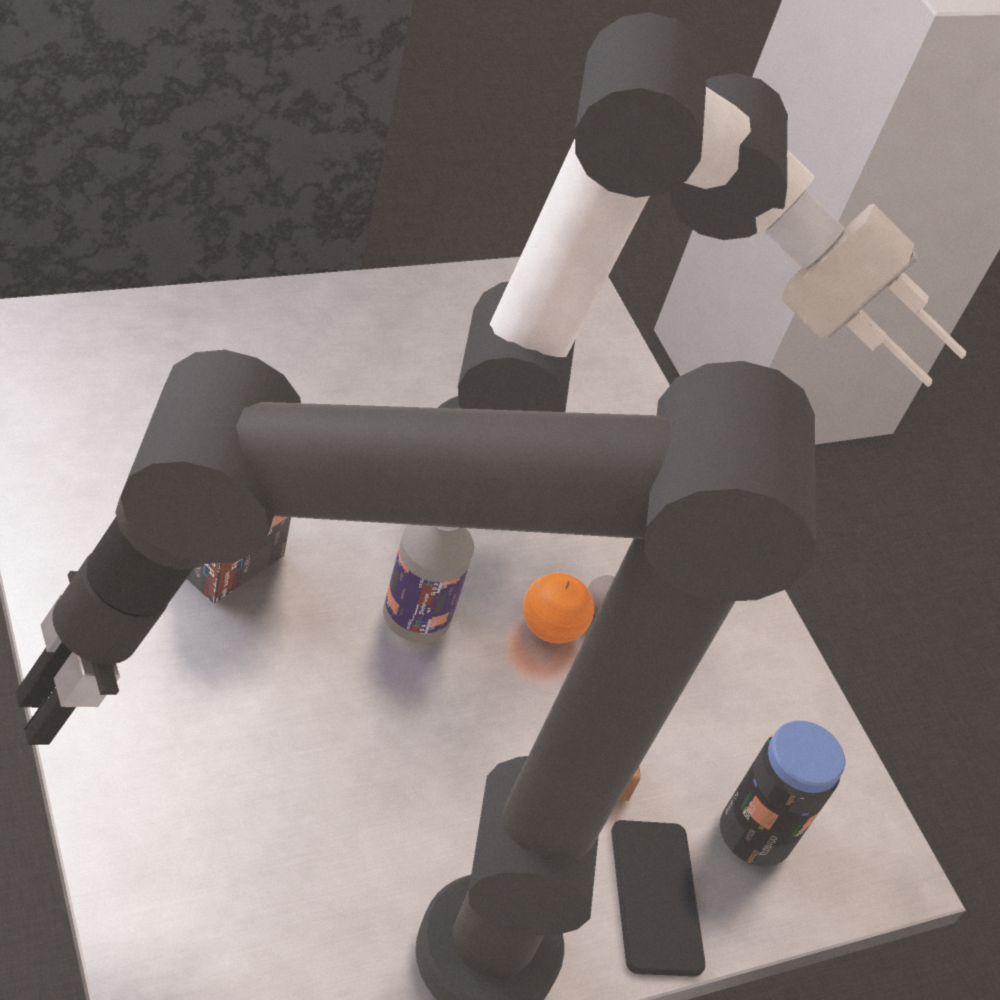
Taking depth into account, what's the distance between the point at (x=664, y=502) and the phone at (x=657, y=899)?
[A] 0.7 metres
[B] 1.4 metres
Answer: A
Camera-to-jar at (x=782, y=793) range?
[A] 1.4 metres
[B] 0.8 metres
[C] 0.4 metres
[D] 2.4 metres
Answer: A
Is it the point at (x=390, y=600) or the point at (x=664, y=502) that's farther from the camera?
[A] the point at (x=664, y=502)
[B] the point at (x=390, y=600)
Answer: B
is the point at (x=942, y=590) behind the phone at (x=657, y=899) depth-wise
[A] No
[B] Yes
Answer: B
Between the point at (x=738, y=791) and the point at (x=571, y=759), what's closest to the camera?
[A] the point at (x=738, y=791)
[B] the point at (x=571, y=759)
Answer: B
